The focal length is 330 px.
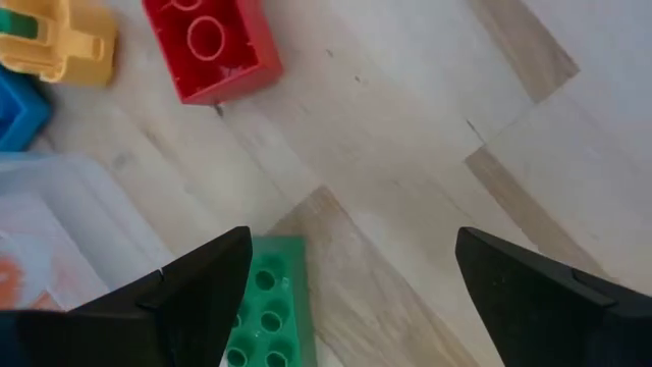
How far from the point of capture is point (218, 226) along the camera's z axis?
0.454ft

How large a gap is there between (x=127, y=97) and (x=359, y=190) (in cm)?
10.3

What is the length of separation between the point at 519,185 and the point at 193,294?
0.103 m

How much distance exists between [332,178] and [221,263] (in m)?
0.054

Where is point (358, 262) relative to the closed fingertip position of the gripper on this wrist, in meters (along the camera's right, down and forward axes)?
(0.001, 0.010, 0.018)

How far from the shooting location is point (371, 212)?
0.122m

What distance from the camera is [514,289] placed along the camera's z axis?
0.079 m

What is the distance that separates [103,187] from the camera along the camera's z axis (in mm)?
148

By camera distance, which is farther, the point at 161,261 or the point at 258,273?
the point at 161,261

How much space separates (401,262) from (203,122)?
0.309 ft

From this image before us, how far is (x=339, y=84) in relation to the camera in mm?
116

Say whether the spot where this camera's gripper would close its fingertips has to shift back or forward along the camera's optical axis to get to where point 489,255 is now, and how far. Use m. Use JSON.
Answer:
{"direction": "back", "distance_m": 0.021}

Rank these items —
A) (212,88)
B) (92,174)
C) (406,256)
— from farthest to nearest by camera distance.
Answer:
(92,174), (406,256), (212,88)

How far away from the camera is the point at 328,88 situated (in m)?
0.117

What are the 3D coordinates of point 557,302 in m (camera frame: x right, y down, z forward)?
(0.047, 0.024, 0.066)

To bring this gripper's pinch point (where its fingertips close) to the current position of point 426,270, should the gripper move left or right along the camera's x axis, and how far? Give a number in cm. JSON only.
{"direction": "right", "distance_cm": 2.6}

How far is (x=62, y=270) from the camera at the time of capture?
0.466 feet

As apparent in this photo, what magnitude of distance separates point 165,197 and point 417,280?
10.9cm

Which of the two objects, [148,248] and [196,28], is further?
[148,248]

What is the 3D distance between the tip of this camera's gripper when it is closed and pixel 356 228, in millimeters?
16

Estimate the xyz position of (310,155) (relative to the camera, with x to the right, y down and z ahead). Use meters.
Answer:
(-0.007, -0.012, 0.123)

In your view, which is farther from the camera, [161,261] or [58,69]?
[161,261]

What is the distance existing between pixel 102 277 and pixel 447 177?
16.0cm

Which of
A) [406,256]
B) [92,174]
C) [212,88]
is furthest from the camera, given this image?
[92,174]

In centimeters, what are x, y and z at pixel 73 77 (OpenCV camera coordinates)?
(-9.5, -4.1, 12.2)

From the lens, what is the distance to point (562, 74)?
10.0 centimetres

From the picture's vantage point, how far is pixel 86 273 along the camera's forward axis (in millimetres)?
149
